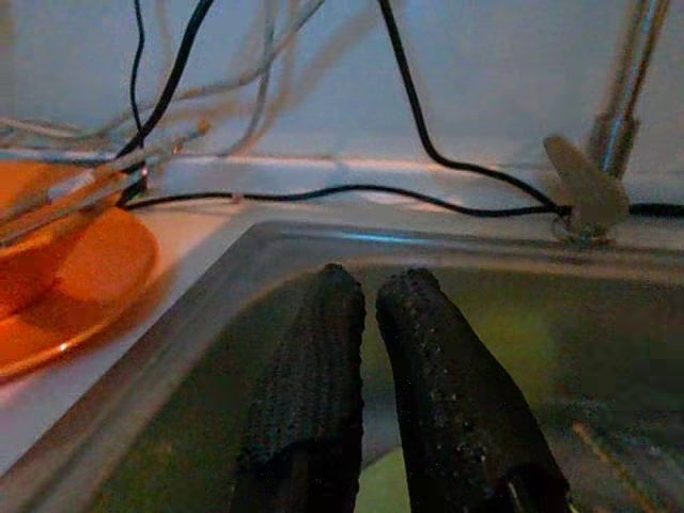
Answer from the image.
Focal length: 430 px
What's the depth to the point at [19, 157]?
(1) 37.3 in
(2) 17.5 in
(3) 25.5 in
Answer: 2
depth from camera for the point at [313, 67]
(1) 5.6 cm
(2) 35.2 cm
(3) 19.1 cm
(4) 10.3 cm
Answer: 2
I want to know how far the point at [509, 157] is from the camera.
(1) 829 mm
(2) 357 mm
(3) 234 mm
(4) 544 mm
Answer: 2
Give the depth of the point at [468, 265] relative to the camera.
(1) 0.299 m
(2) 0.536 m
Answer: 1
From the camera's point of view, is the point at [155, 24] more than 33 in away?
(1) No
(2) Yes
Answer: 1
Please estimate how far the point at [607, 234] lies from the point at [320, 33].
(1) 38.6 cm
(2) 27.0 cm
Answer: 2
